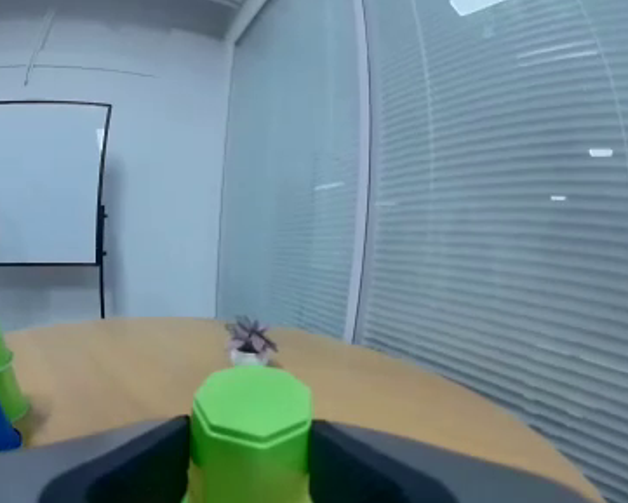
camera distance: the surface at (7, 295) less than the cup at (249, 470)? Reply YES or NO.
NO

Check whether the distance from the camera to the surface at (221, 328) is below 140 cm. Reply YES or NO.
YES

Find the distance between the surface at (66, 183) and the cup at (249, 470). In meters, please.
1.574 m

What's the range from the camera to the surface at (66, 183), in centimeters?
It's roughly 96.7 cm from the lens.

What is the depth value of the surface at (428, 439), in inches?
The surface at (428, 439) sits about 11.0 in away.

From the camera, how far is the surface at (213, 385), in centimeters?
Looks like 9.2 cm.

